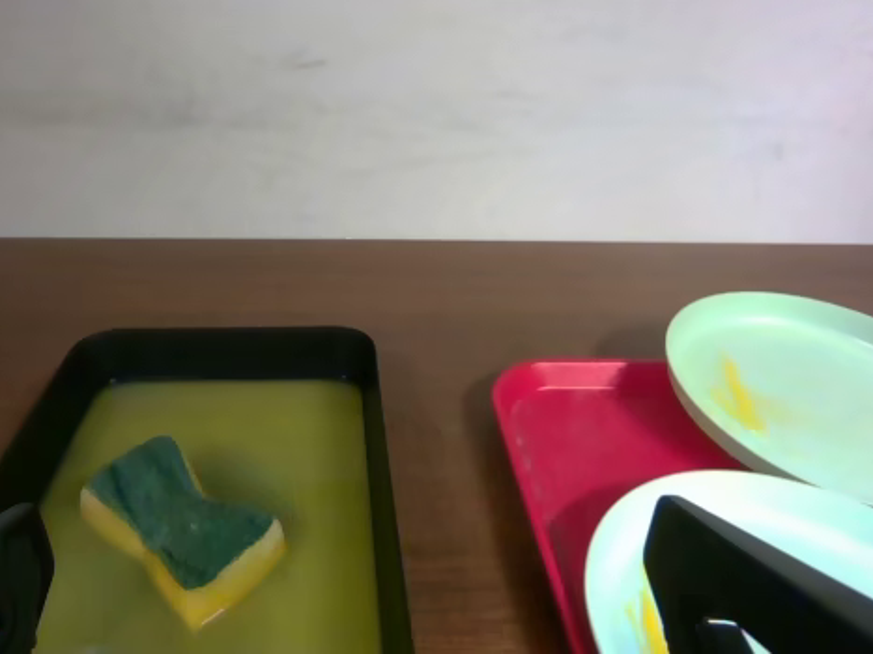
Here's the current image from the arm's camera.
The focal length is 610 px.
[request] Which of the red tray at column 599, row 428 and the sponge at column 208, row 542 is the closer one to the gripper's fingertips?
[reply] sponge
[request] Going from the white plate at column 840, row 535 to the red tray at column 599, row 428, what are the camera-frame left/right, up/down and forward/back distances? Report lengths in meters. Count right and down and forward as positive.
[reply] -0.086, -0.038, 0.081
